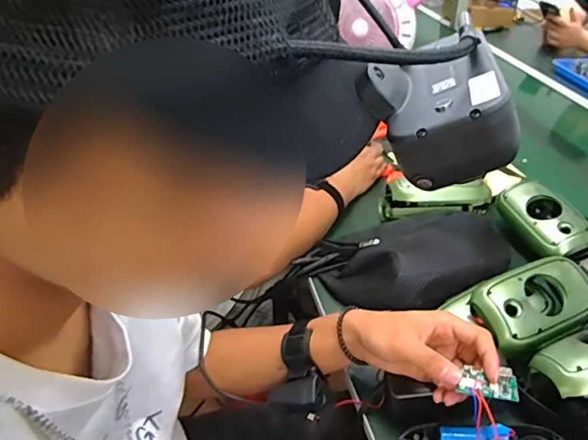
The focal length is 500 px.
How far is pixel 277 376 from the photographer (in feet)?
1.846

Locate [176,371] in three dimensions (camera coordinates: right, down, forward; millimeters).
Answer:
(-126, 171, 579)

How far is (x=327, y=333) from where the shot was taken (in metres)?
0.529

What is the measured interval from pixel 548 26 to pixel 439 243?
4.181ft

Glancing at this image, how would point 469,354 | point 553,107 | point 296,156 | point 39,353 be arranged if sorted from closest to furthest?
point 296,156, point 39,353, point 469,354, point 553,107

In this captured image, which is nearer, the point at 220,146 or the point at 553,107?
the point at 220,146

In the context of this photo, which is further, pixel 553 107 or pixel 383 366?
pixel 553 107

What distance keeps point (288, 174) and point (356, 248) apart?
0.476m

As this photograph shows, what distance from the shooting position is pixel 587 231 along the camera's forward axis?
0.652m

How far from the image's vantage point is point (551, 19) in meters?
1.504

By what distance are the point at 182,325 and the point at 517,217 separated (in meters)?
0.490

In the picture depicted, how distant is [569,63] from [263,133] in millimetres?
1478

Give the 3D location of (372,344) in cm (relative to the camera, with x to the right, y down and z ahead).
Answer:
(7.8, 12.2, 47.5)

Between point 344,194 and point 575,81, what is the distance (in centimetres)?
94.3

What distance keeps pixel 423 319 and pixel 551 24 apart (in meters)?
1.447

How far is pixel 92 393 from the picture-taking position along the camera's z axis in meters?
0.381

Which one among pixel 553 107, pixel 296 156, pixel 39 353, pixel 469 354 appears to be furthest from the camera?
pixel 553 107

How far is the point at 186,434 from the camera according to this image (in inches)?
26.43

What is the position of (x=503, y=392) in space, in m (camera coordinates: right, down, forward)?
(0.182, 0.150, 0.401)

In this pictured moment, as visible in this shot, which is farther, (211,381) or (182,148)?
(211,381)

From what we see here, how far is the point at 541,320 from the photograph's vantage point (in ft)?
1.696

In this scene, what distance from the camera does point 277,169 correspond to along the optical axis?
0.217 m

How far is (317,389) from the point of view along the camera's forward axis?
0.510 m
